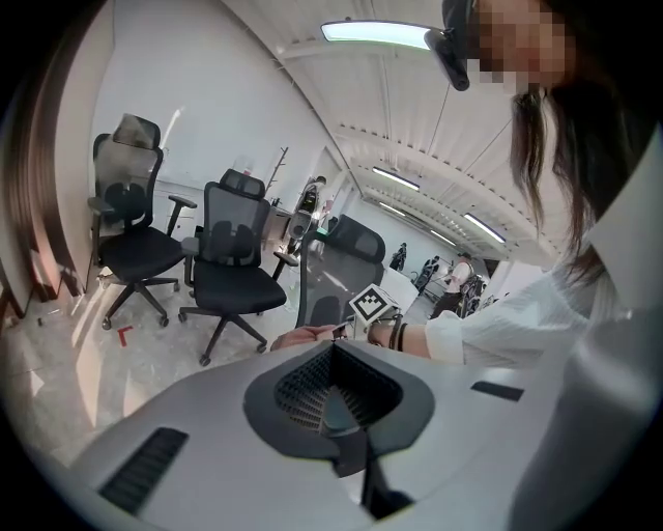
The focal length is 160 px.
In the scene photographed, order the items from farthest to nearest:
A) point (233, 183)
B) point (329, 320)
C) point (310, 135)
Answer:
point (310, 135) → point (233, 183) → point (329, 320)

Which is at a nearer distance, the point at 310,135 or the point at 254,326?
the point at 254,326

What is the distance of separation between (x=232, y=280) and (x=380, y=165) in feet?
14.31

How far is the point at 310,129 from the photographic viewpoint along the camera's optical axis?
249.6cm

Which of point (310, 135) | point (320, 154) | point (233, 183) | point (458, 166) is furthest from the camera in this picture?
point (320, 154)

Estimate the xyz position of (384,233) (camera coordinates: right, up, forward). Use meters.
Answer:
(1.801, 1.048, 5.047)

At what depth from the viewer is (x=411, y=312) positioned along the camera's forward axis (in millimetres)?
3442

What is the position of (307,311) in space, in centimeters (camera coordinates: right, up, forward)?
(-10.2, -19.9, 64.9)

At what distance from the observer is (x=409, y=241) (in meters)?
4.79

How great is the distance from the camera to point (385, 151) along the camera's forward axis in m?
2.93

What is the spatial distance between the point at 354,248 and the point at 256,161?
229.5 cm

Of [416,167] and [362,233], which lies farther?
[416,167]

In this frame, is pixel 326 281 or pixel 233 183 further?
pixel 233 183

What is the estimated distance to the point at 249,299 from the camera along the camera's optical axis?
29.91 inches

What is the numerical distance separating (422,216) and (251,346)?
5450mm

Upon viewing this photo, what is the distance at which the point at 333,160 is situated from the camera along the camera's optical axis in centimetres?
384.8

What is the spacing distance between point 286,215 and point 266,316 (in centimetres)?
200.8

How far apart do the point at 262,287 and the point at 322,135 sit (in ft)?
11.90

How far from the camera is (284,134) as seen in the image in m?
2.12

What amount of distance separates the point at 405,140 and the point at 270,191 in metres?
2.64

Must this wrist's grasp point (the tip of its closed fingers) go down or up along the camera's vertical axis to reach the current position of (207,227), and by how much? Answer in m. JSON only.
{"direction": "up", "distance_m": 0.308}

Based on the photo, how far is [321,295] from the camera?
689mm

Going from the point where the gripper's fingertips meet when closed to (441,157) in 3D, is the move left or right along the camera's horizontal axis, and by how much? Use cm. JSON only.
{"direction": "right", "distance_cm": 194.9}

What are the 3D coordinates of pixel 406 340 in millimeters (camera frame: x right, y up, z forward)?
(135, -136, 250)

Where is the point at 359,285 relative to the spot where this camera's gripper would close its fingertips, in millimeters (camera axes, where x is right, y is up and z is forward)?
(145, -56, 707)

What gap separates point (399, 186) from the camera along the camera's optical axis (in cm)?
426.0

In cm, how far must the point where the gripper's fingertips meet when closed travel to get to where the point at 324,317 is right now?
60.5
